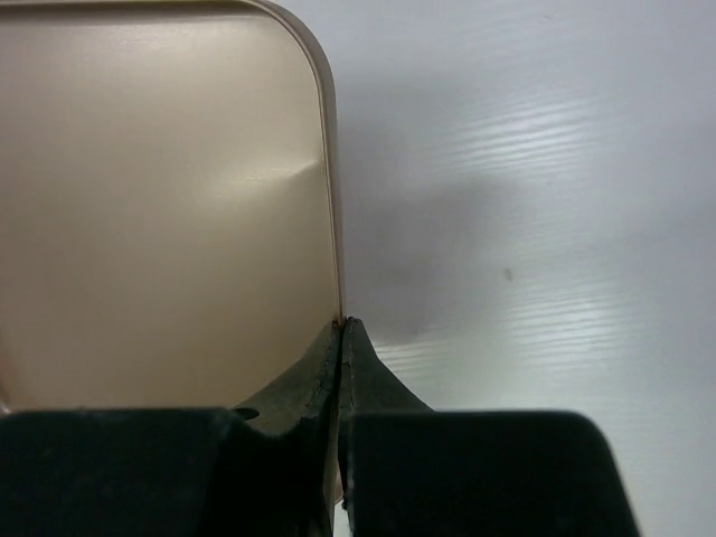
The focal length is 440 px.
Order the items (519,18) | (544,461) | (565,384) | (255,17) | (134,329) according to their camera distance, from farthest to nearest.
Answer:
(565,384)
(519,18)
(134,329)
(255,17)
(544,461)

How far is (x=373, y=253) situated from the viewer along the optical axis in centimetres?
25.1

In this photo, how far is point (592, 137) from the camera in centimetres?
20.9

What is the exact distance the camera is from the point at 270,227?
0.143 m

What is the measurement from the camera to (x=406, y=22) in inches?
8.78

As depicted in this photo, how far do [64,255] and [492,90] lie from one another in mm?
202

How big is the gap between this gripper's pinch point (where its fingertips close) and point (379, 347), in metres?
0.117

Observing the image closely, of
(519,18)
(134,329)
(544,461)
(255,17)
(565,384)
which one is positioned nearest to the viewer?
(544,461)

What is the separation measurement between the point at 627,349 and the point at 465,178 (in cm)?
12.0

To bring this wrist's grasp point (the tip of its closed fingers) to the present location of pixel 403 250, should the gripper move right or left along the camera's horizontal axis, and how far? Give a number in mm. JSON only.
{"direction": "right", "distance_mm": 29}

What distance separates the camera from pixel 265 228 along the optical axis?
0.471 ft

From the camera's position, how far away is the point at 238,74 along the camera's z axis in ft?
0.417

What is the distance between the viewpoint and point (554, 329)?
23.3 centimetres

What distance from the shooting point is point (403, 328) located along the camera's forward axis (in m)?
0.255

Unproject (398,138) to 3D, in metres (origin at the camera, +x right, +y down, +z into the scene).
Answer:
(0.021, -0.071, 0.235)

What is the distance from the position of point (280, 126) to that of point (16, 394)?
16.8 cm

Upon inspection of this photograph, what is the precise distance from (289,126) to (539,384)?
19.3 cm

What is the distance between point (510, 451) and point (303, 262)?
118 mm

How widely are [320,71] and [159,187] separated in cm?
6.5

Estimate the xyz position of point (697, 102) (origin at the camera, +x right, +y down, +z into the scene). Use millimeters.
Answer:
(151, -76, 195)

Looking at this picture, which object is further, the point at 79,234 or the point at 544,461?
the point at 79,234

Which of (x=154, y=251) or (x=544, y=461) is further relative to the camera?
(x=154, y=251)

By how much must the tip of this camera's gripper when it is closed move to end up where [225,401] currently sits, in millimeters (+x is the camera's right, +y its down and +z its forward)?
(-47, 31, 22)

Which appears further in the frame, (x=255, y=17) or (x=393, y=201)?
(x=393, y=201)

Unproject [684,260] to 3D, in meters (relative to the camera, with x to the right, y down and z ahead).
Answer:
(0.155, -0.006, 0.209)

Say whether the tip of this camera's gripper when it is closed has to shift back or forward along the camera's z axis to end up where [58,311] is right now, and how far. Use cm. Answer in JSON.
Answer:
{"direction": "forward", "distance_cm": 2.0}

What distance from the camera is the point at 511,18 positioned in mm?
209
